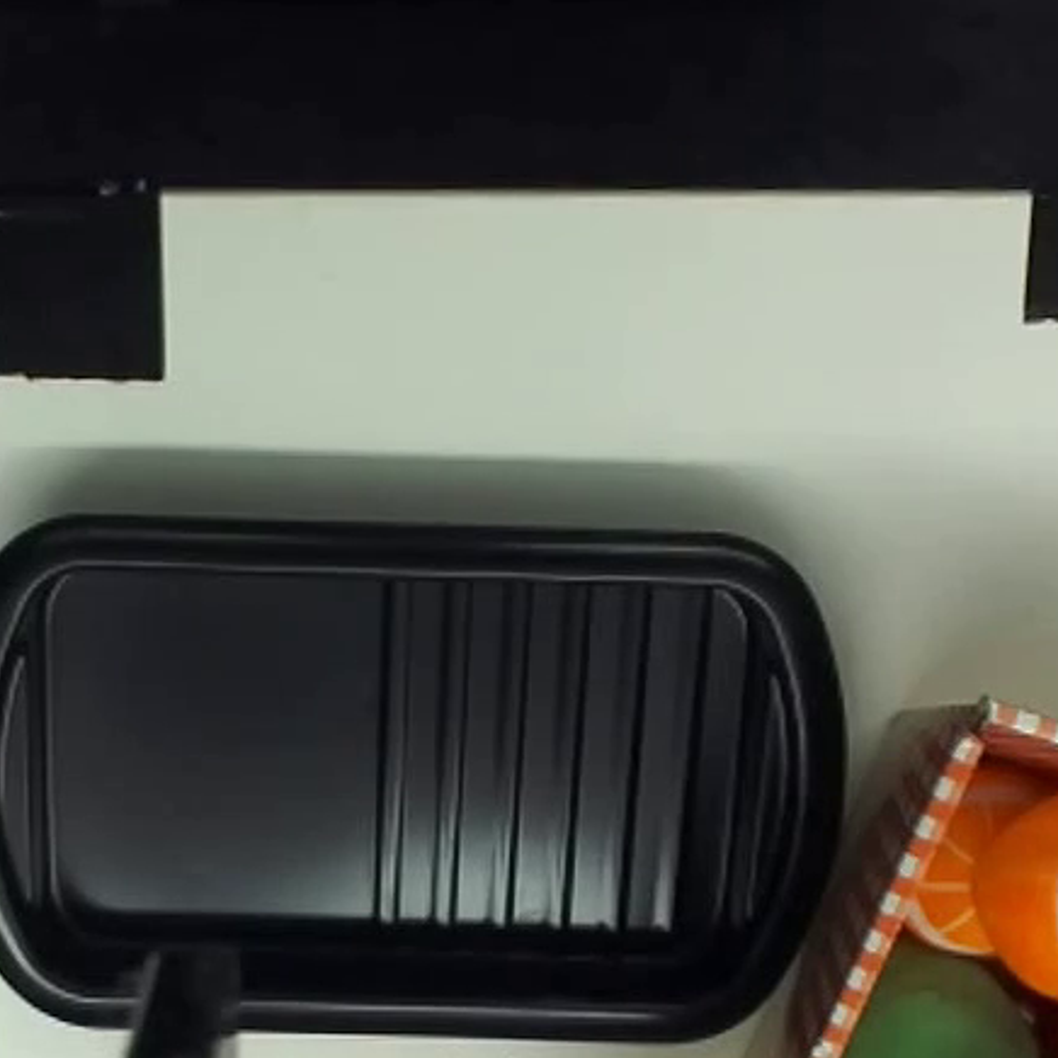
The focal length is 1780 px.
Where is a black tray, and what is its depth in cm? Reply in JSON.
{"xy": [425, 760], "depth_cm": 53.7}
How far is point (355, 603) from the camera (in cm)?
52.4
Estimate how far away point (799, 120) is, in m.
1.172
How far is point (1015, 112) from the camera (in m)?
1.176
